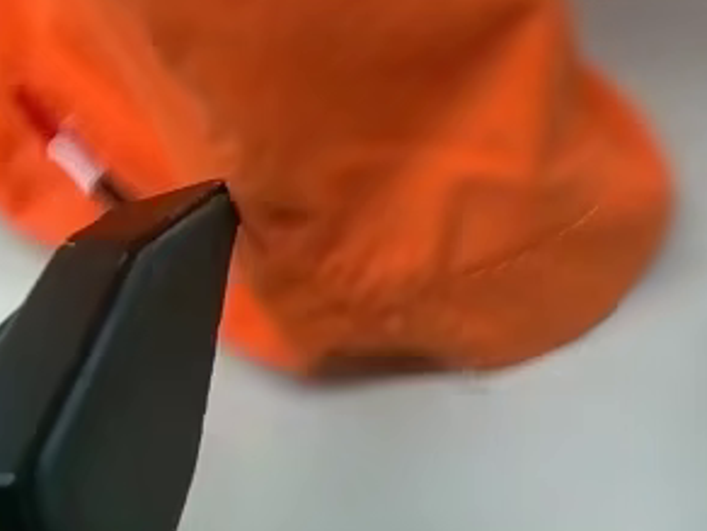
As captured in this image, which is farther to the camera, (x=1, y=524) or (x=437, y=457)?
(x=437, y=457)

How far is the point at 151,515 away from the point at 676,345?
0.080 meters

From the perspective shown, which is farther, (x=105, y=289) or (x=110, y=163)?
(x=110, y=163)

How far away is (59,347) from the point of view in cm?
7.1

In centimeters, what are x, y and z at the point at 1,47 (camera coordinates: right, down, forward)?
(-5.1, -3.2, 14.4)

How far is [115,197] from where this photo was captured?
128 millimetres

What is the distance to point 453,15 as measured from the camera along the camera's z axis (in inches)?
4.17

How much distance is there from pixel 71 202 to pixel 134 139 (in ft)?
0.048

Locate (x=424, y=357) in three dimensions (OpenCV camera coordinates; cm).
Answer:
(1.0, 1.2, 12.8)

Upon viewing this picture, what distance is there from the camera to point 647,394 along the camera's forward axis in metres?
0.128

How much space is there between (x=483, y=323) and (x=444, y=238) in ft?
0.049

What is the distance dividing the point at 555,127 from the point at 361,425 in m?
0.045

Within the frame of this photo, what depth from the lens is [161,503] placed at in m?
0.083

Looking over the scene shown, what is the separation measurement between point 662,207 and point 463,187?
37mm

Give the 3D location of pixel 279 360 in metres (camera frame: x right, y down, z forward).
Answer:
(-0.009, 0.011, 0.123)

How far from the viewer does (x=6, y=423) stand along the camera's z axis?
0.067m

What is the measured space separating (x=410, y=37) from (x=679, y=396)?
61 mm

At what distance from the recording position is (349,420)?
0.416 ft

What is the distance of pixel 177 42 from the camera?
0.101 metres

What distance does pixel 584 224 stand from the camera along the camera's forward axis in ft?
0.400
